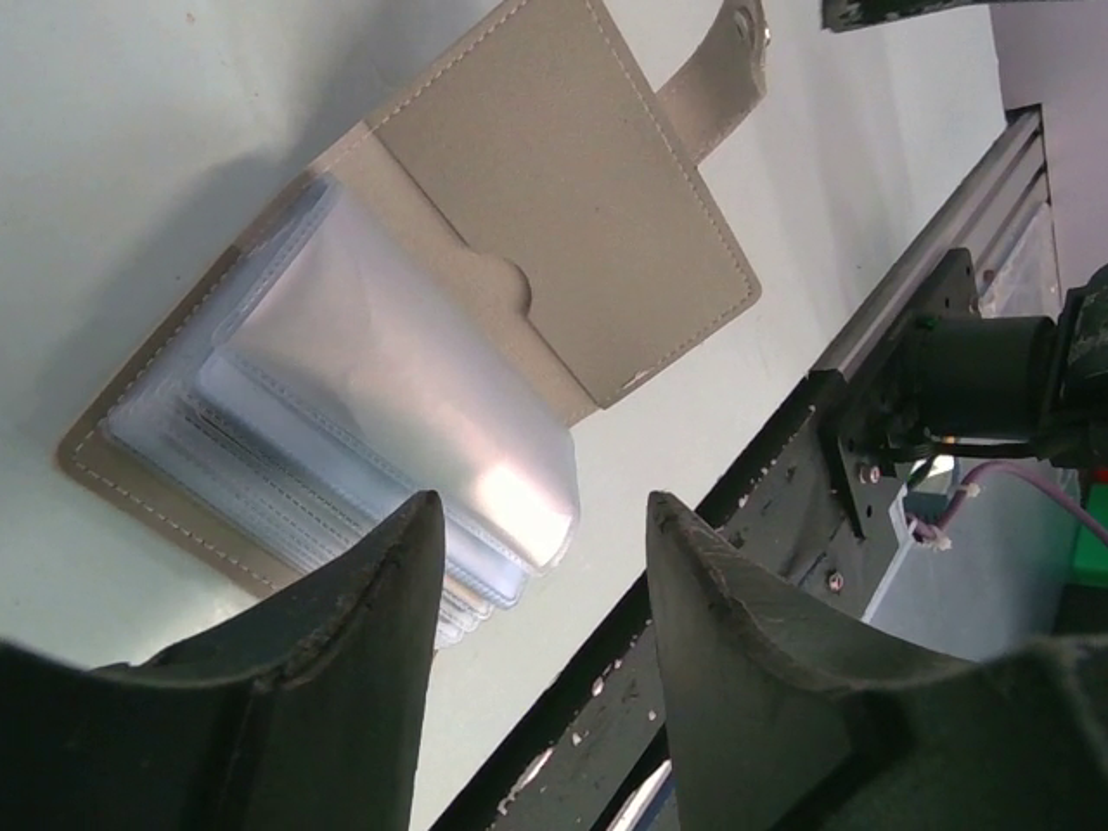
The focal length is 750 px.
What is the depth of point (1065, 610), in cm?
64.8
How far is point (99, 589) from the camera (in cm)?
14.8
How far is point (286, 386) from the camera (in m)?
0.15
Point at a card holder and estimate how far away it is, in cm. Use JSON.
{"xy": [518, 173], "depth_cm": 17.9}
